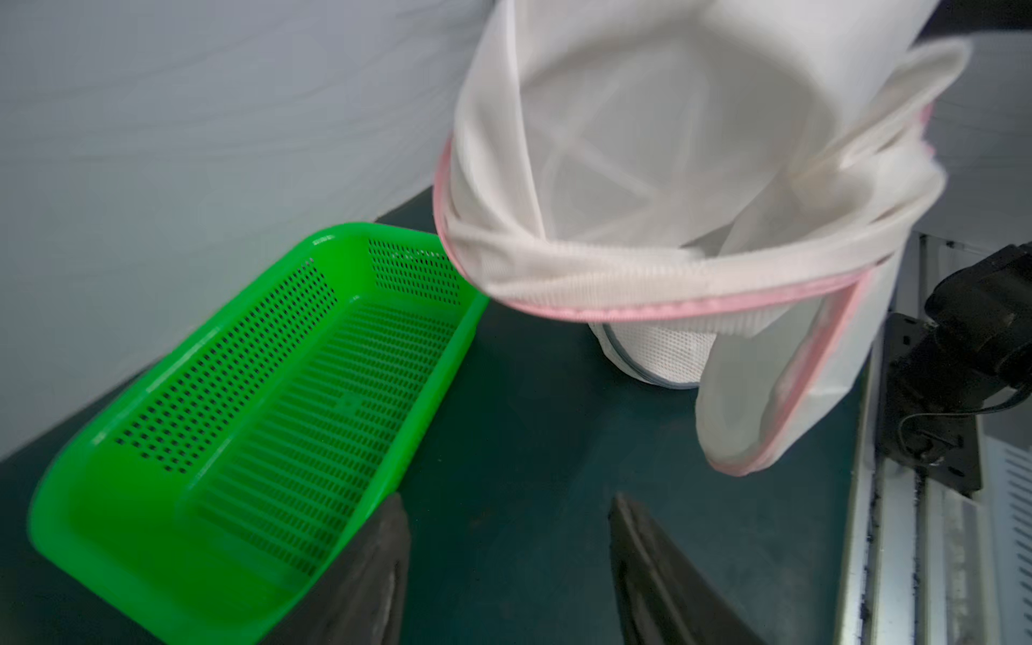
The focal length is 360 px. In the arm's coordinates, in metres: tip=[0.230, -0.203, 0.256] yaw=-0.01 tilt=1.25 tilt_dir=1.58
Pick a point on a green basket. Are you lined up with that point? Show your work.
Green basket: at (206, 498)
Spot straight below the gripper: (528, 633)
Error right in the image ~ -0.301 m
Error up in the image ~ 0.093 m
Image right, in the arm's axes = (cos(yaw), sin(yaw)) = (cos(-0.01), sin(-0.01)) = (1.000, -0.010)
Image up, in the arm's axes = (-sin(yaw), cos(yaw)) = (0.010, 1.000)
Move = error right * image right + error up * image up = -0.301 * (1.000, -0.010) + 0.093 * (0.010, 1.000) = (-0.300, 0.096) m
New position = tip + move = (0.230, -0.203) + (-0.300, 0.096) = (-0.070, -0.107) m
Length of the move = sqrt((-0.300)**2 + 0.096**2) = 0.315 m
Lined up (within 0.02 m)? 0.315 >= 0.02, so no
